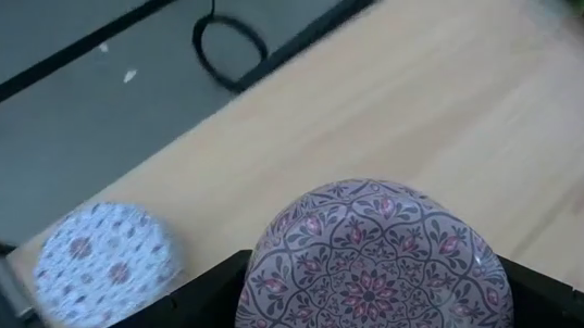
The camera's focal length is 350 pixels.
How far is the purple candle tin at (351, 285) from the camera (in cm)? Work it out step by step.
Real span ≈ 5.4 cm
Opposite edges: (244, 285), (509, 285)
Span in the image = 509 - 244 = 265 px
Depth = focal length * real span / span in the image = 350 * 5.4 / 265 = 7.1 cm
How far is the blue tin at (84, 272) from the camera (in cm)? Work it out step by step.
Real span ≈ 6.6 cm
Opposite edges: (36, 301), (165, 227)
Span in the image = sqrt((165 - 36)^2 + (301 - 227)^2) = 149 px
Depth = focal length * real span / span in the image = 350 * 6.6 / 149 = 15.5 cm
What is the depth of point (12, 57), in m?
1.336
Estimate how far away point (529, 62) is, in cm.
26.1
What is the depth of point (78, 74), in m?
1.332
